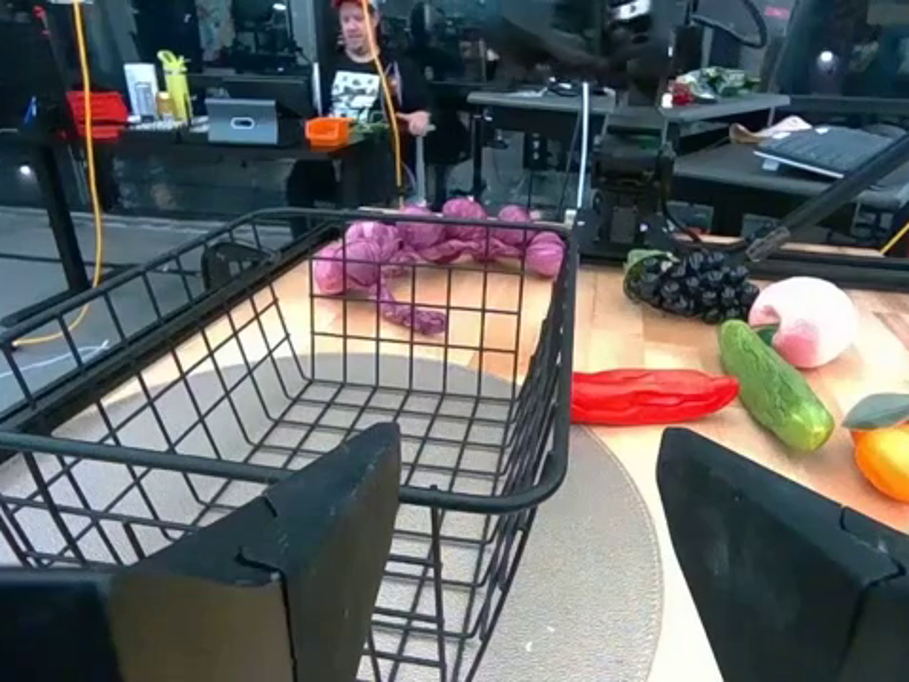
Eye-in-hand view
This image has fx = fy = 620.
> Is the basket at (245, 396) further left than the gripper is? Return a boolean.
True
> Suppose you drive the end effector forward by 10 centimetres. Would you still come up short of the basket at (245, 396)? Return a boolean.
True
